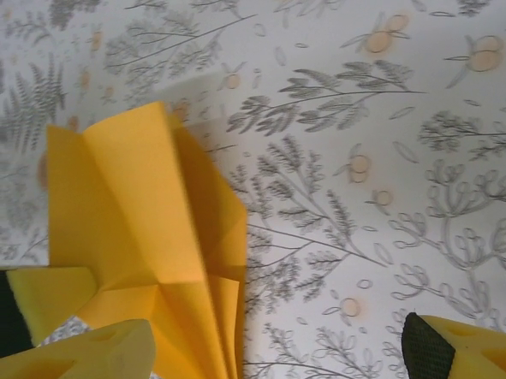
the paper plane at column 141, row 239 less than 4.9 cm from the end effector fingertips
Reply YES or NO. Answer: NO
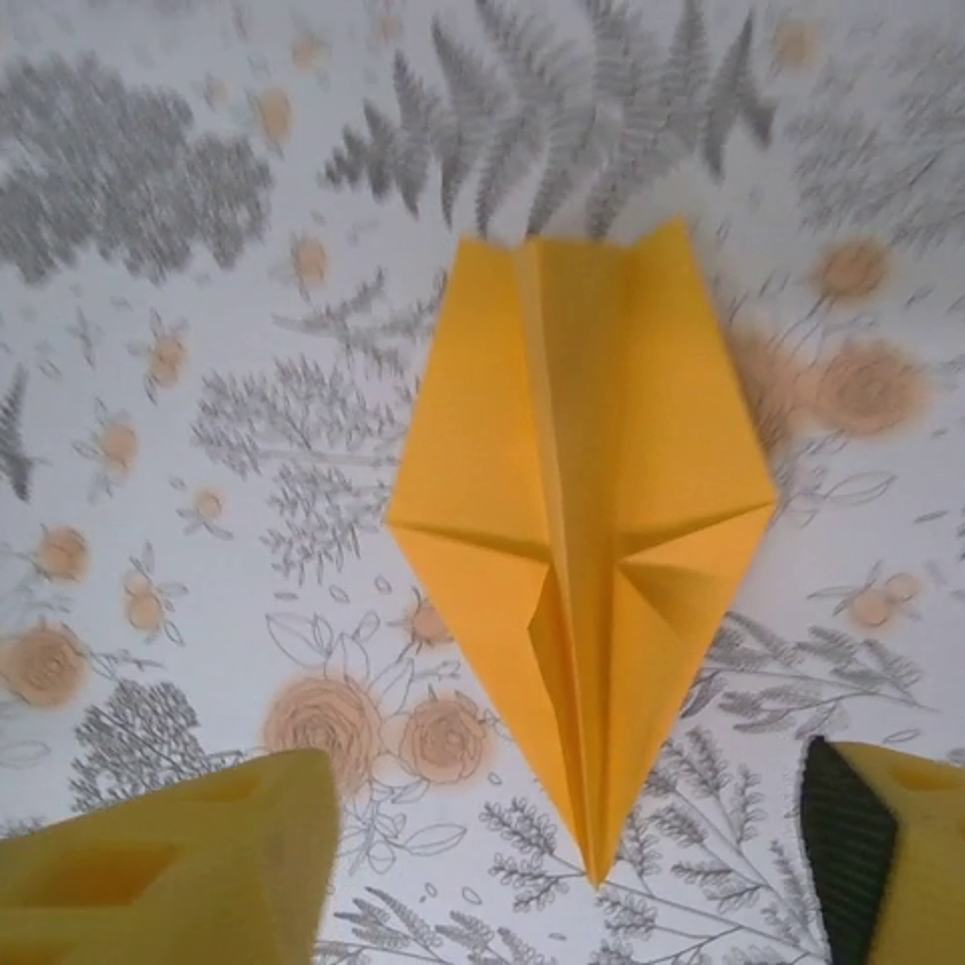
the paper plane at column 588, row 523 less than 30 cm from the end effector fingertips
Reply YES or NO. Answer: YES
